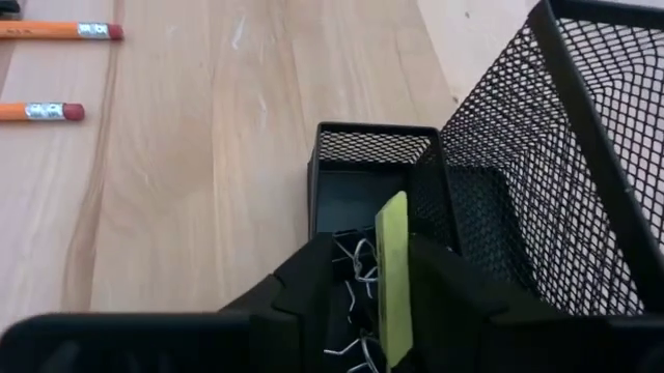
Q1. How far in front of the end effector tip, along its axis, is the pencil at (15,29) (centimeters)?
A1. 8.5 centimeters.

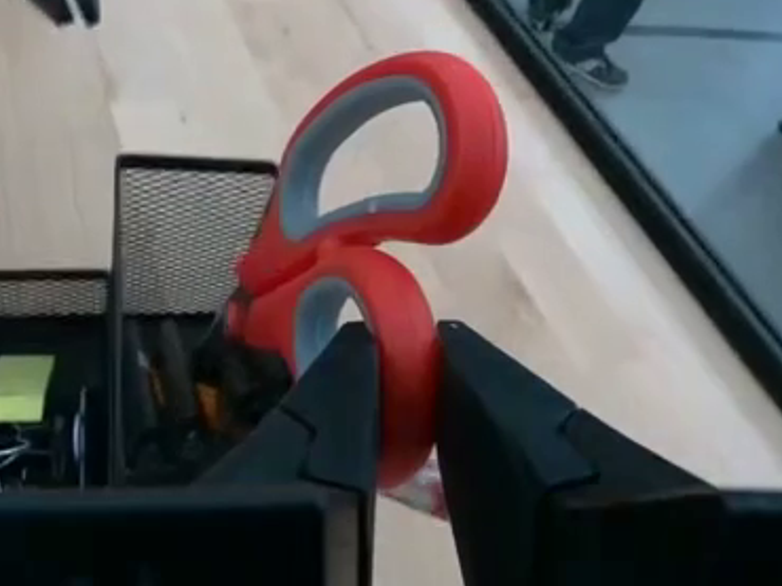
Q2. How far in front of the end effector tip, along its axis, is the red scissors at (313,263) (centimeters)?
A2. 2.5 centimeters.

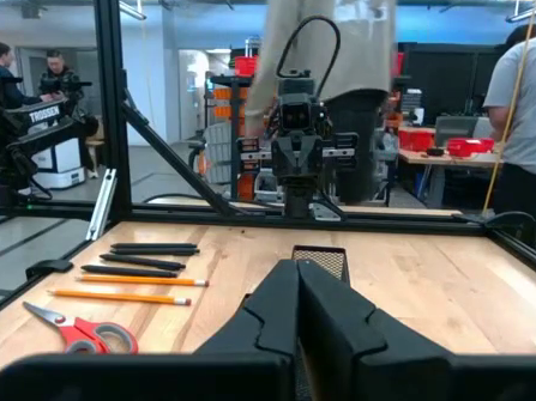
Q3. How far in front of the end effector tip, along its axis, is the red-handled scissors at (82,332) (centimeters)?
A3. 23.2 centimeters.

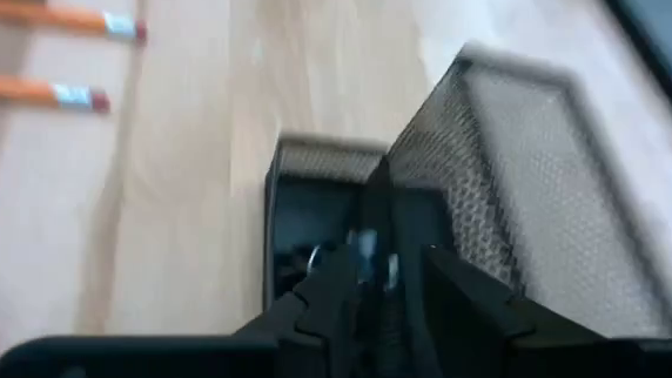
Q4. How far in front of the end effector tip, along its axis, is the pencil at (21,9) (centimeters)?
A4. 10.9 centimeters.

